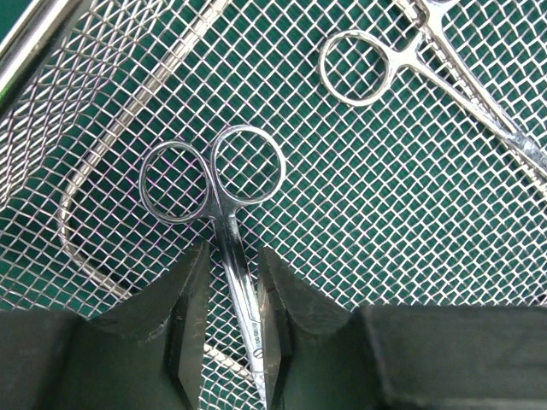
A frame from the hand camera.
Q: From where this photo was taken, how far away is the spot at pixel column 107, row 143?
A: 12.9 cm.
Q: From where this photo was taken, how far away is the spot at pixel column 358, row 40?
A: 13.6 cm.
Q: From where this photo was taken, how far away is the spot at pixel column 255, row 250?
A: 15.5 cm.
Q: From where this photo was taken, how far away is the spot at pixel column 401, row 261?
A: 17.4 cm.
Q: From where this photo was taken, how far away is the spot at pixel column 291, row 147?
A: 14.5 cm.
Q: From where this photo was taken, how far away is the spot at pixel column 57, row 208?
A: 13.4 cm.
